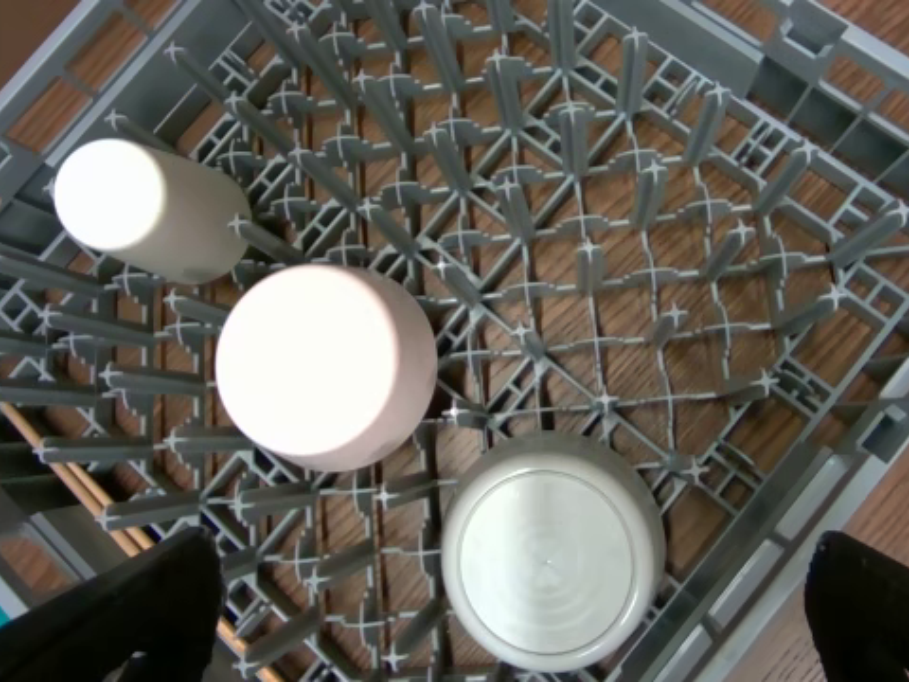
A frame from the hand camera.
<question>Which way to the small white cup located at (148,205) from the tool tip, left or right? Answer in JSON.</question>
<answer>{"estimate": "left"}</answer>
<question>Advance the TCP 50 centimeters along its approach direction: would it remain short of the small white cup located at (148,205)? Answer in JSON.</question>
<answer>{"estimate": false}</answer>
